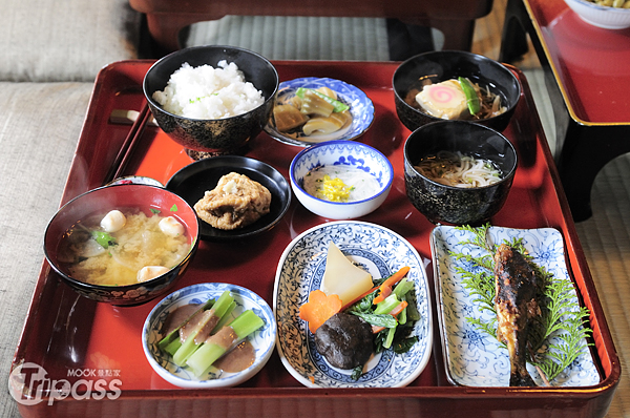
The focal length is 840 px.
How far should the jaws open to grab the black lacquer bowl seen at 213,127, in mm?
About 114 mm.
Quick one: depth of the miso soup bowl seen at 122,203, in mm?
About 677 mm.
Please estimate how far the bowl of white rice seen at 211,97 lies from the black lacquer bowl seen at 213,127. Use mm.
About 40 mm.
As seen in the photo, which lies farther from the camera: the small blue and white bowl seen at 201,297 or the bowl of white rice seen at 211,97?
The bowl of white rice.
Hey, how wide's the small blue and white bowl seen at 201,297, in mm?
About 99 mm.
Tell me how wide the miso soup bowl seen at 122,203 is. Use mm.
About 123 mm.
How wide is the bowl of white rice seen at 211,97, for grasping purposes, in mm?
About 117 mm.
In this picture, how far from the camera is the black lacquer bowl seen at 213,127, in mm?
About 728 mm.
